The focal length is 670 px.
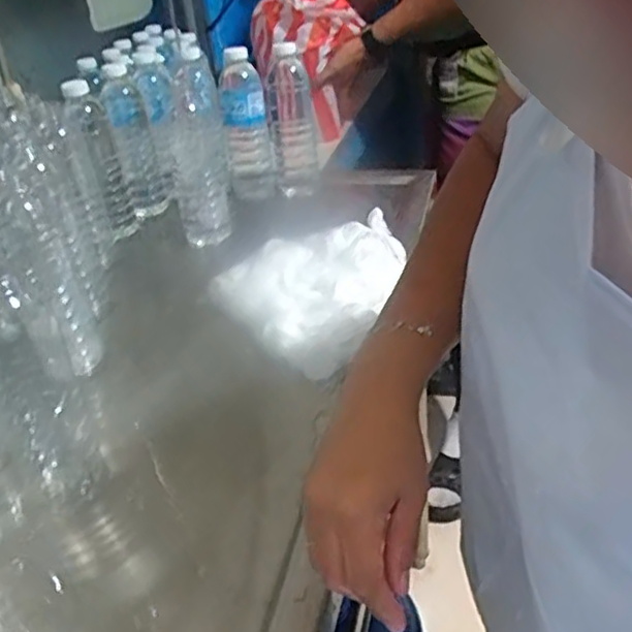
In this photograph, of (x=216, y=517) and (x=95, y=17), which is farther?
(x=95, y=17)

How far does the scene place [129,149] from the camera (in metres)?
0.920

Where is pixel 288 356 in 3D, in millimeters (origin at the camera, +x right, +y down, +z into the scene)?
(-26, 39, 643)

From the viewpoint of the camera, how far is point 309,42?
3.864 ft

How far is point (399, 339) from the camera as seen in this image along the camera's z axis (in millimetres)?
419

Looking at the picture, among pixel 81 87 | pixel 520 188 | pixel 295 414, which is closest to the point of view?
pixel 520 188

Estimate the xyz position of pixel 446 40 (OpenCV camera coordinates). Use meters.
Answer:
(0.244, -0.514, 1.251)

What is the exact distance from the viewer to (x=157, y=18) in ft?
4.580

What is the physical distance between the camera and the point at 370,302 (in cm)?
67.8

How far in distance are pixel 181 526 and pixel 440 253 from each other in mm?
283

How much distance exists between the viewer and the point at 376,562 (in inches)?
14.68

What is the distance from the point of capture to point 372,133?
4.873 ft

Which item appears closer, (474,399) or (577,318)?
(577,318)

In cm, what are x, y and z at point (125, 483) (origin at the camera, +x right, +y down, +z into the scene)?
(-15.6, 13.8, 55.0)

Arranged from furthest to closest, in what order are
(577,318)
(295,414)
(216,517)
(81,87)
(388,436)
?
(81,87) > (295,414) > (216,517) > (388,436) > (577,318)

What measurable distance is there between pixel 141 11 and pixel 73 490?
46.30 inches

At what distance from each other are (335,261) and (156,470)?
12.30 inches

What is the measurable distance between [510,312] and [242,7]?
4.996 feet

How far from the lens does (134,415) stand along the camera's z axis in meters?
0.615

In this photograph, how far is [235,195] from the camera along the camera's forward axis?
0.950m

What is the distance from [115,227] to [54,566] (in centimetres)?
50.7

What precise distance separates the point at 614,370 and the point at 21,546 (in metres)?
0.449

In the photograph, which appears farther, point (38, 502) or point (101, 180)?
point (101, 180)
